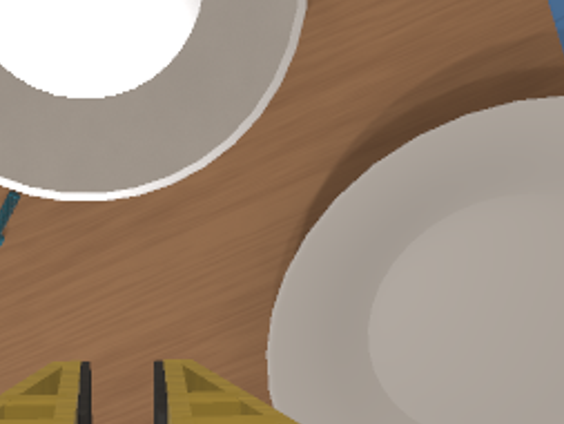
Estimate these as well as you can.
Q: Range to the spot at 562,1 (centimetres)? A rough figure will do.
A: 33 centimeters
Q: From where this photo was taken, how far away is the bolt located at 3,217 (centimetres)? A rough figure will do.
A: 33 centimeters
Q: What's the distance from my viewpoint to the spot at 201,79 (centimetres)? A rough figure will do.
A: 31 centimeters
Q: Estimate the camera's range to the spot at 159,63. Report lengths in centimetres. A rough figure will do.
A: 31 centimeters
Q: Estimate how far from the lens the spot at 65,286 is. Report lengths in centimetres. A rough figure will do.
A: 35 centimeters
